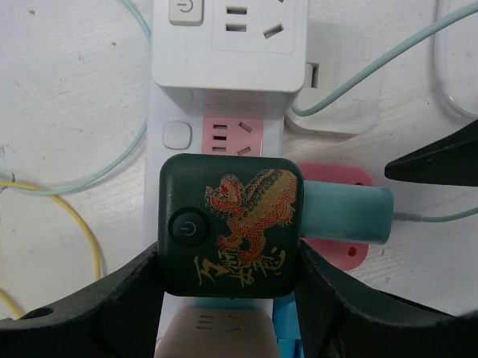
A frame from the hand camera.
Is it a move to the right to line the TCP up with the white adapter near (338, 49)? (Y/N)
Y
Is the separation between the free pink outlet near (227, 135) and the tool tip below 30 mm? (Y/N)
N
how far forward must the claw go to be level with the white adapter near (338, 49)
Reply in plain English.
The forward offset of the white adapter near (338, 49) from the gripper's fingertips along the tool axis is 121 mm.
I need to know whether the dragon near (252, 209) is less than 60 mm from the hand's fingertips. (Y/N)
Y
